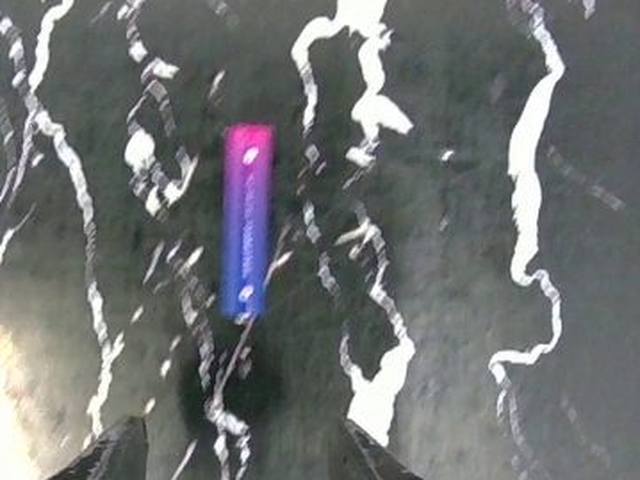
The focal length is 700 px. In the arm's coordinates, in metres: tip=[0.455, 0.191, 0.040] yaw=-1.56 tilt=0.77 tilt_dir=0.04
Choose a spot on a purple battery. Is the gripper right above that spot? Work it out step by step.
Purple battery: at (246, 141)
Where the gripper would land: (243, 413)
Offset right in the image ≈ 0.002 m
Offset up in the image ≈ 0.065 m
Image right, in the arm's axes = (cos(yaw), sin(yaw)) = (cos(-1.56), sin(-1.56)) = (0.011, -1.000)
Image up, in the arm's axes = (-sin(yaw), cos(yaw)) = (1.000, 0.011)
Move = offset right × image right + offset up × image up = 0.002 × (0.011, -1.000) + 0.065 × (1.000, 0.011) = (0.065, -0.001) m
Target = tip + move = (0.455, 0.191) + (0.065, -0.001) = (0.520, 0.190) m
Distance to move = √(0.065² + (-0.001)²) = 0.065 m
Lined up (within 0.02 m)? 0.065 ≥ 0.02, so no
